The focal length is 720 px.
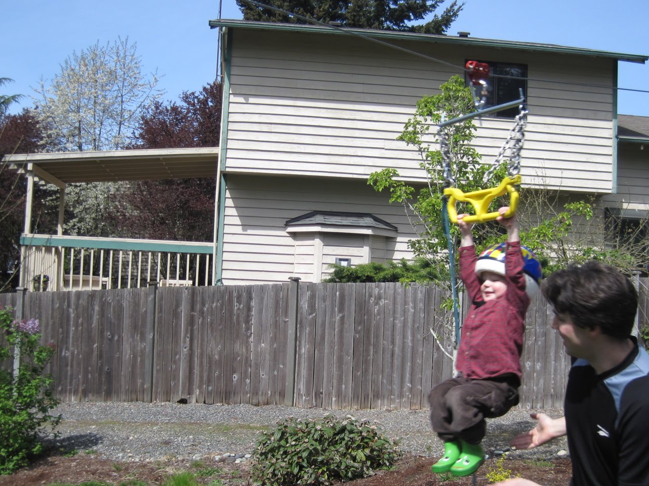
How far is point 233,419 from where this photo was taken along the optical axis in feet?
33.5

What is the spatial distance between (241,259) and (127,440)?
5889 millimetres

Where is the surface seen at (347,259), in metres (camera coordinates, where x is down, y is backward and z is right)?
(0.32, -13.98, 0.45)

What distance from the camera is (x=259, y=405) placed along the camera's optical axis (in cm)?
1119

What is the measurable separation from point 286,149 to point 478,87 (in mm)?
10268

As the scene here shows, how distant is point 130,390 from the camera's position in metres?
11.6

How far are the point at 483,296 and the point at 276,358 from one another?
27.0ft

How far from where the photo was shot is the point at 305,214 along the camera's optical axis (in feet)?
47.2

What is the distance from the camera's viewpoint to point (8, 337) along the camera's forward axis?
8.31 m

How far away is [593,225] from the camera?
14.5 m

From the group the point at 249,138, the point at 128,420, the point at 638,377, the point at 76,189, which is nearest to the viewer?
the point at 638,377

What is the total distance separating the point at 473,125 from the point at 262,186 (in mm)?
7310

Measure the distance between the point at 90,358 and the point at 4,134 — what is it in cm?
1558

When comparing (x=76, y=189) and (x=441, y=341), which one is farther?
(x=76, y=189)

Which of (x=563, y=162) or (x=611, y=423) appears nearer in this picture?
(x=611, y=423)

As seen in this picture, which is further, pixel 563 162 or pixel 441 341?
pixel 563 162

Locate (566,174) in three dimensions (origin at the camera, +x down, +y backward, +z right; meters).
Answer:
(-1.39, -14.62, 4.91)

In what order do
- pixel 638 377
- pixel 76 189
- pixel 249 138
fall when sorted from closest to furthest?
pixel 638 377 < pixel 249 138 < pixel 76 189

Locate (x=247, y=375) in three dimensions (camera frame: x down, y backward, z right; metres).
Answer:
(2.08, -11.30, -1.21)

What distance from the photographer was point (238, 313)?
37.3 feet

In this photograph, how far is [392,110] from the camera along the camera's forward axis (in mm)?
14420

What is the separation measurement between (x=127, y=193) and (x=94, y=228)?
7.85ft

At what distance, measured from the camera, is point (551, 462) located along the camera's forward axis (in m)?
6.91
